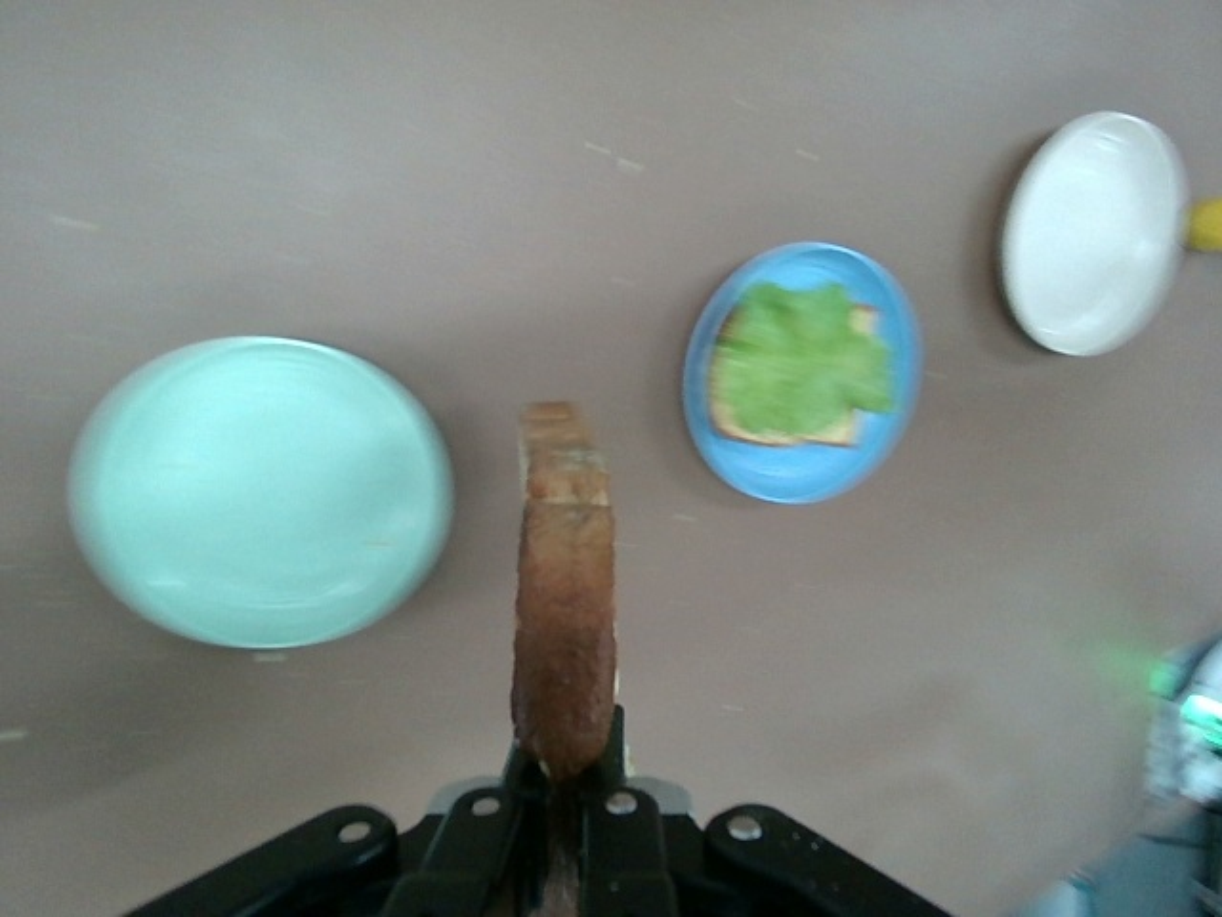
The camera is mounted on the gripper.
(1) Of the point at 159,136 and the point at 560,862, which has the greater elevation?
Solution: The point at 560,862.
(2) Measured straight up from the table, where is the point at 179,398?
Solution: About 18 mm.
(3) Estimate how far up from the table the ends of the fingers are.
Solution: About 366 mm.
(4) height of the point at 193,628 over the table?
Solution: About 20 mm.
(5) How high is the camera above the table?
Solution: About 503 mm.
